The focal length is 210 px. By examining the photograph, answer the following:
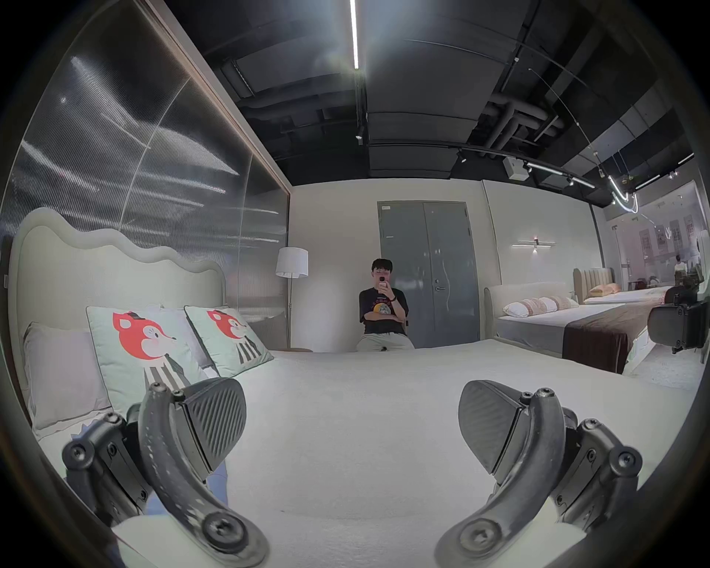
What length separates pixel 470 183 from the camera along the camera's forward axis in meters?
2.95

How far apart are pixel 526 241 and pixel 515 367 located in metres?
3.25

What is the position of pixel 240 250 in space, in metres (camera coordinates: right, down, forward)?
(-1.096, -0.316, 1.787)

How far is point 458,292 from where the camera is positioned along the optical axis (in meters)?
2.81

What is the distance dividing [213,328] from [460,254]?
3080mm

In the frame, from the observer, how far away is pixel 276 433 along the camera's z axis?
1.307 feet

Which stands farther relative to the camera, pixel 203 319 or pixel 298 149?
pixel 298 149

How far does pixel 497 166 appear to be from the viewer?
297.3 cm

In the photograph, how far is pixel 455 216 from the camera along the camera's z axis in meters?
2.91

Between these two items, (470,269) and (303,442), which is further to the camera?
(470,269)

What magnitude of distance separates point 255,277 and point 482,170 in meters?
3.99

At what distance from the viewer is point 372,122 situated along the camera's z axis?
6.305ft

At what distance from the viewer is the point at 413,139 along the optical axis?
2189 mm

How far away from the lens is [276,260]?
261.0cm

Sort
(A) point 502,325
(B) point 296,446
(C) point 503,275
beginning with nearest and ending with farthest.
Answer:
(B) point 296,446 → (A) point 502,325 → (C) point 503,275

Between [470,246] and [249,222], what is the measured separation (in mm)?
2998

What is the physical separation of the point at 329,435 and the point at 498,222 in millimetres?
3677

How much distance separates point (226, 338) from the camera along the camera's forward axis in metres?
0.86

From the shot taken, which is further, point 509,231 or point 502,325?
point 509,231

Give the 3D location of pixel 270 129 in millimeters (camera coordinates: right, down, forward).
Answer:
(-1426, -2570, 2715)

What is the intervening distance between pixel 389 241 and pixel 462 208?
4.419 ft

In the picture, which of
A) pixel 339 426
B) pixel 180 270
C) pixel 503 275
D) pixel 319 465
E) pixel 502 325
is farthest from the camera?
pixel 503 275

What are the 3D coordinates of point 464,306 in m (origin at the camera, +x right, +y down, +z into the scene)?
(1.575, 0.327, 2.785)
